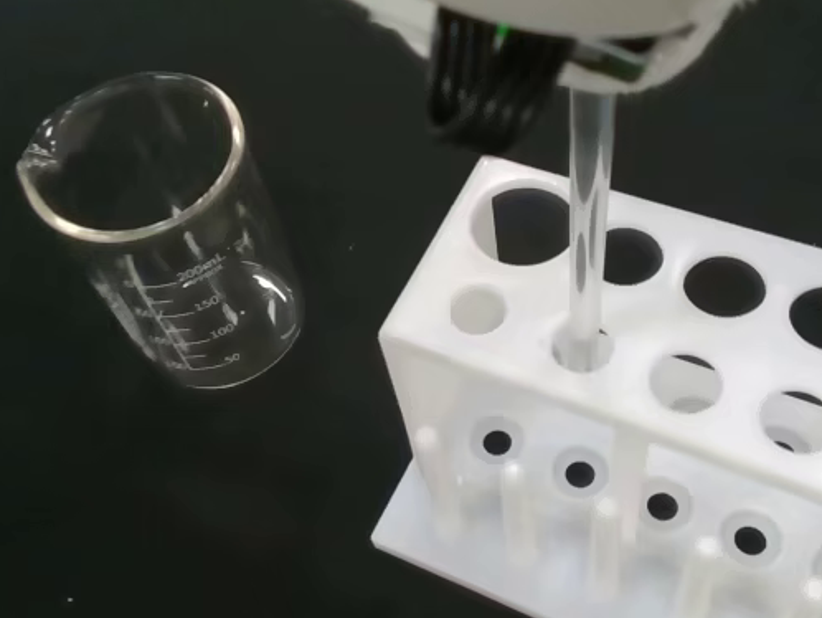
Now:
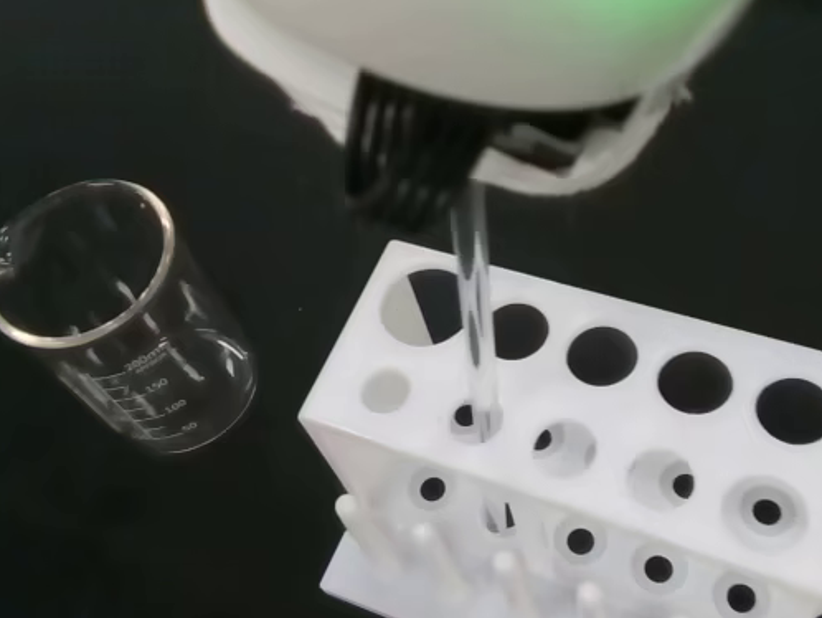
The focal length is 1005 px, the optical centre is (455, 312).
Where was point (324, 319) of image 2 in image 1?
[379, 260]
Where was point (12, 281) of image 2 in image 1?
[57, 172]
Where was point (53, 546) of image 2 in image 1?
[71, 481]
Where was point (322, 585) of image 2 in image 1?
[373, 538]
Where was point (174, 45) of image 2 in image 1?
out of view
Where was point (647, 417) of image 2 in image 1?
[780, 353]
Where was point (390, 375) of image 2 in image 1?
[483, 294]
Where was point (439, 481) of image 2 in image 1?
[505, 435]
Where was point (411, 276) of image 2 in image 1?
[499, 197]
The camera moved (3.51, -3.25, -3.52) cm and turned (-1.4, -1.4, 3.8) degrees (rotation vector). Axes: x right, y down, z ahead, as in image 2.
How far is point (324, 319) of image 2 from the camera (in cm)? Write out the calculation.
Same point in image 1: (379, 260)
Lens distortion: small
Corrected for the turn = (379, 260) rotated by (1.4, 1.4, -3.8) degrees = (399, 240)
Shift in y = 240 - 319 = -79 px
Pixels from centre = 240 - 312 = -72 px
Depth = (focal length * move down - pixels from centre * move ahead) / shift = (1005 * (-3.25) - (-72) * (-3.52)) / (-79) = (-3266.25 - 253.44) / (-79) = -3519.69 / (-79) = 44.6 cm
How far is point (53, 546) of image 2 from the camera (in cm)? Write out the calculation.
Same point in image 1: (71, 481)
Lens distortion: small
Corrected for the turn = (71, 481) rotated by (1.4, 1.4, -3.8) degrees = (111, 478)
Shift in y = 478 - 546 = -68 px
Pixels from centre = 478 - 312 = 166 px
Depth = (focal length * move down - pixels from centre * move ahead) / shift = (1005 * (-3.25) - 166 * (-3.52)) / (-68) = (-3266.25 - (-584.32)) / (-68) = -2681.93 / (-68) = 39.4 cm
